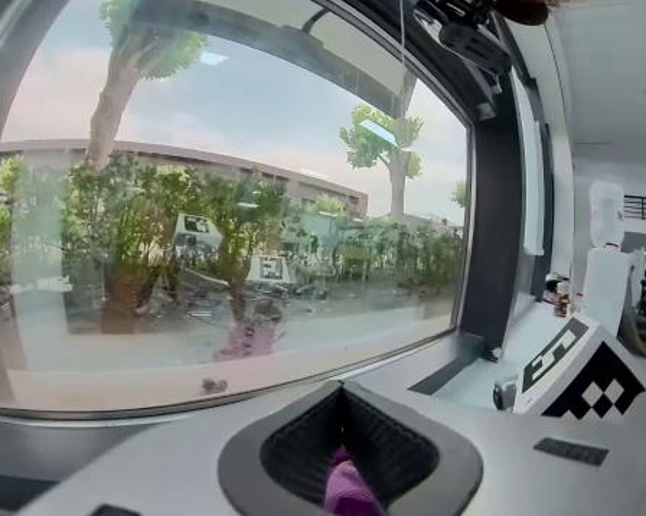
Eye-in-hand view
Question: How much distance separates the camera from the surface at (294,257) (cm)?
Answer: 26.4

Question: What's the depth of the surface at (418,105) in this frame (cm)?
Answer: 37.3

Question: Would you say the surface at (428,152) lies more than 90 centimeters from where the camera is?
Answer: no

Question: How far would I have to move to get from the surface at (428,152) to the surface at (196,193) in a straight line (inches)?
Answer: 16.5

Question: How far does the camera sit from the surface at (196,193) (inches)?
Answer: 8.0

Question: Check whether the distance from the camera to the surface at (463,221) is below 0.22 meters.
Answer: no

